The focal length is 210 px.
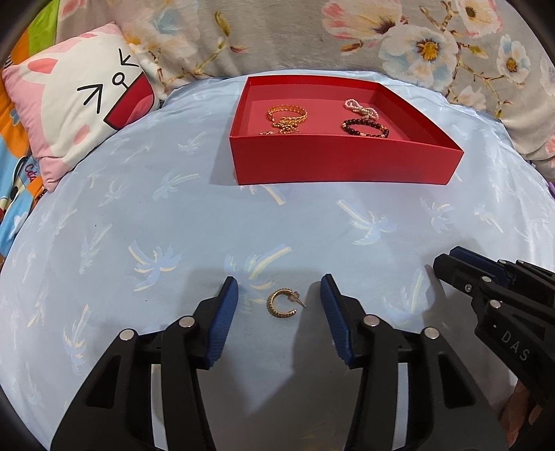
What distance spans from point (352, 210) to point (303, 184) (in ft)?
0.164

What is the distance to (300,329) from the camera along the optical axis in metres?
0.109

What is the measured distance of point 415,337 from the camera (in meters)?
0.066

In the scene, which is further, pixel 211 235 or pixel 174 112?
pixel 174 112

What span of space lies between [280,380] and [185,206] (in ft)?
0.499

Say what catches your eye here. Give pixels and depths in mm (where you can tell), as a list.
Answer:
- cat-face cushion (80, 100)
- sheet (173, 225): 159 mm
- floral blanket (347, 37)

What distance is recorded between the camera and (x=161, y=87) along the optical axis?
0.421 meters

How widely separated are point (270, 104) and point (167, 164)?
0.662ft

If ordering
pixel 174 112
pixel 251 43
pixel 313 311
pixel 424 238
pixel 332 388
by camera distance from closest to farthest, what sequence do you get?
pixel 332 388 < pixel 313 311 < pixel 424 238 < pixel 174 112 < pixel 251 43

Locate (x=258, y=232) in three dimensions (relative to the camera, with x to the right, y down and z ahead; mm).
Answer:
(-14, 5, 155)

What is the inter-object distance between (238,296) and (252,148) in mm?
110

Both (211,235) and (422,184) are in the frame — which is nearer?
(211,235)

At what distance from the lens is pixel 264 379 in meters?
0.091

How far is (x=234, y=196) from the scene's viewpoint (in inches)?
7.07

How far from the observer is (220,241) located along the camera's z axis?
0.490ft

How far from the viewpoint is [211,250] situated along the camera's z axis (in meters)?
0.145

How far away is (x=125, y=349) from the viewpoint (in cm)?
5.3

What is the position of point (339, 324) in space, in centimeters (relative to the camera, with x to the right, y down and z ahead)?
(2.6, 4.2, 8.1)
